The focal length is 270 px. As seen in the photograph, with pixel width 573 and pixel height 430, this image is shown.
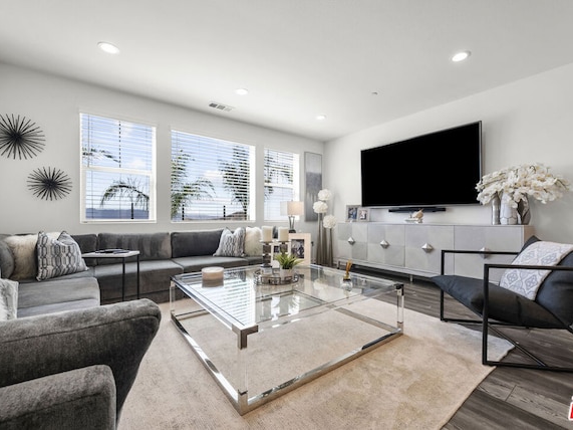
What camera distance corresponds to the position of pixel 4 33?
238 centimetres

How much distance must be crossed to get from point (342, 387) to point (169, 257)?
2.74m

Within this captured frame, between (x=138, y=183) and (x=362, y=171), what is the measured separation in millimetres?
3426

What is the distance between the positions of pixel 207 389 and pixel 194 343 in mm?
477

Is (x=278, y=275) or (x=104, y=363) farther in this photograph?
(x=278, y=275)

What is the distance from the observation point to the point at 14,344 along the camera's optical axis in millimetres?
628

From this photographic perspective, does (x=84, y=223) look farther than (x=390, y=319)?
Yes

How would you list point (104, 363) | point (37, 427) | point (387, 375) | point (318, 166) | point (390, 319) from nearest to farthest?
point (37, 427) < point (104, 363) < point (387, 375) < point (390, 319) < point (318, 166)

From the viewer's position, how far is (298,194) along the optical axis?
5.21 meters

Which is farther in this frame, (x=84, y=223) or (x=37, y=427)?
(x=84, y=223)

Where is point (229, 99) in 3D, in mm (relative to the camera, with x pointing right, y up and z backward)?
(-762, 1545, -3604)

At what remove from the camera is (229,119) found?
4.30 meters

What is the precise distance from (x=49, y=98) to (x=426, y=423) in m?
4.40

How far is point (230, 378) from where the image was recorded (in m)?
1.57

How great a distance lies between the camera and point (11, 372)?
61cm

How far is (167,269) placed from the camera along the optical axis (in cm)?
289

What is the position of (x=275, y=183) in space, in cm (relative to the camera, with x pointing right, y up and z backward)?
(-20, 59, -497)

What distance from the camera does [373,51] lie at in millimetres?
2507

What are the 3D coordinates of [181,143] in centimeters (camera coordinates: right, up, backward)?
(-153, 105, -394)

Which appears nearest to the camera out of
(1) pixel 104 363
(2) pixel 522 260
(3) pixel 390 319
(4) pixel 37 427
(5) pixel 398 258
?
(4) pixel 37 427

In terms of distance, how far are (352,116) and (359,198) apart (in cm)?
143

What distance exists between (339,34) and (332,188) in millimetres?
3267

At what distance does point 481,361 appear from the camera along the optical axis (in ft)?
5.45
